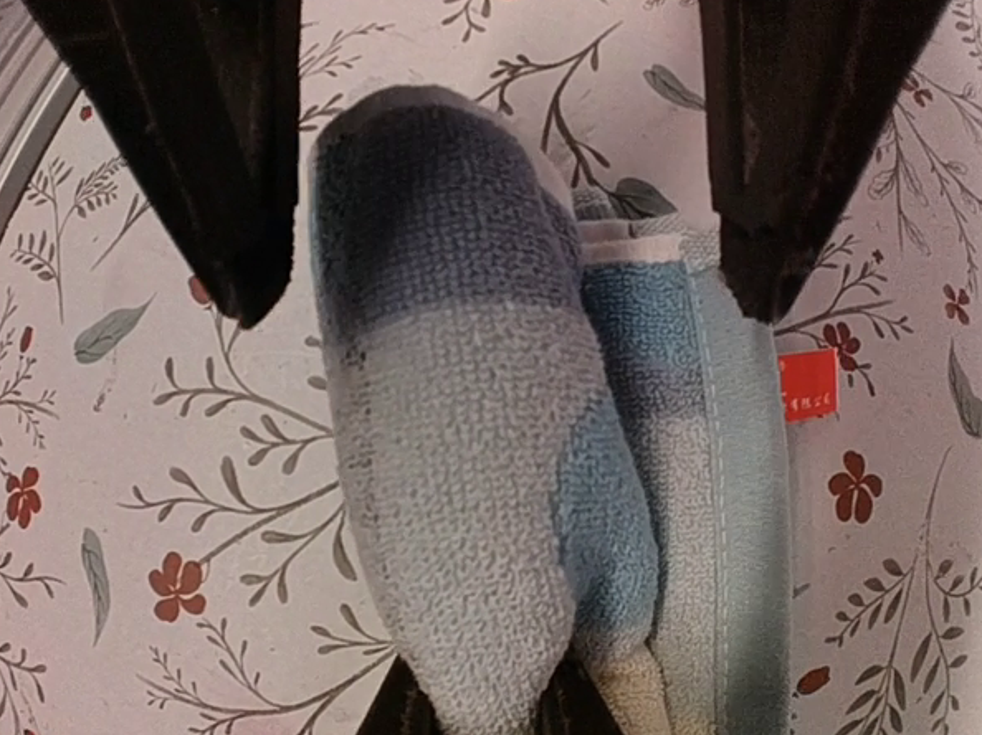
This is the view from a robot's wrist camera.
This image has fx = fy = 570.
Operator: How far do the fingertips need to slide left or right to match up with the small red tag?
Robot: 74 millimetres to the right
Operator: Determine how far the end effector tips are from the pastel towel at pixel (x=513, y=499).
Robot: 43 millimetres
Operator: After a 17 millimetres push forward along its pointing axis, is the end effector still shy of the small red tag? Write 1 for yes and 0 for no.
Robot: 1
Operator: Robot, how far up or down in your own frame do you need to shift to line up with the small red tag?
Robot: 36 millimetres up
